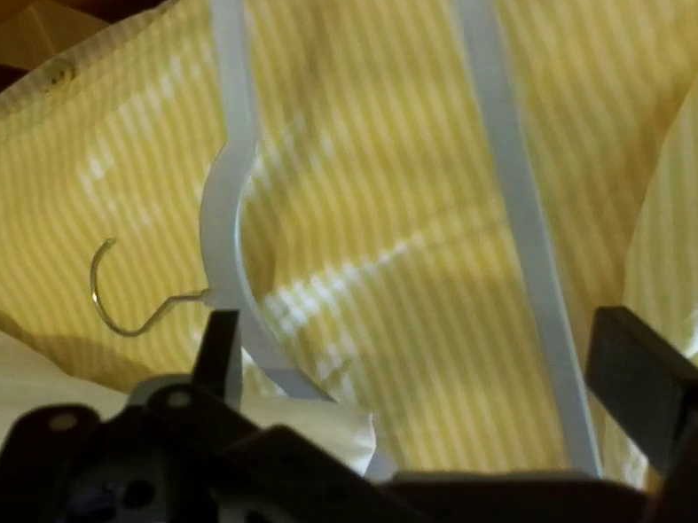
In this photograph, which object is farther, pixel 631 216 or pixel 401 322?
pixel 401 322

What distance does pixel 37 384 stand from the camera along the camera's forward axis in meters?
0.265

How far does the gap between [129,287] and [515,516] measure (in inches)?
10.16

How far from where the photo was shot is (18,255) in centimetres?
32.3

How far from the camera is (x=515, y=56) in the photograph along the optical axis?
0.836 feet

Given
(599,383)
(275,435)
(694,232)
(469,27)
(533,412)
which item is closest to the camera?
(275,435)

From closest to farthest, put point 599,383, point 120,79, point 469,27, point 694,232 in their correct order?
1. point 599,383
2. point 694,232
3. point 469,27
4. point 120,79

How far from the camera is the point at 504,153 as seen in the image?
256 millimetres

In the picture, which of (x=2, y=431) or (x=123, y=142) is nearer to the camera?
(x=2, y=431)

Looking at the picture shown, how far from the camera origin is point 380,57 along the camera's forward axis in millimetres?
272

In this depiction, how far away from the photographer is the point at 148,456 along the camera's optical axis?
0.359 ft

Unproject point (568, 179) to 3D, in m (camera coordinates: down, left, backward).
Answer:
(-0.032, -0.084, -0.258)

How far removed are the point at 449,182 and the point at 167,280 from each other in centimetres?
14.0

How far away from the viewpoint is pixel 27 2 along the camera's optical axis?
0.880 feet

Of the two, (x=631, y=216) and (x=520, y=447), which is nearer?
(x=631, y=216)

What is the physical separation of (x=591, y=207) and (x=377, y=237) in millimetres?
85

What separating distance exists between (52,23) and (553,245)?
25.6 cm

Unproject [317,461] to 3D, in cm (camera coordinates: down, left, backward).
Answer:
(2.8, 0.4, -9.1)

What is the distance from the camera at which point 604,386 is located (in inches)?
6.28

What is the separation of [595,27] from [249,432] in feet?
0.693

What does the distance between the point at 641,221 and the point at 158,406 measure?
195 mm

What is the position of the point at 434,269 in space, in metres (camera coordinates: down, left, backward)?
(0.003, -0.035, -0.278)

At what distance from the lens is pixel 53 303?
1.062ft
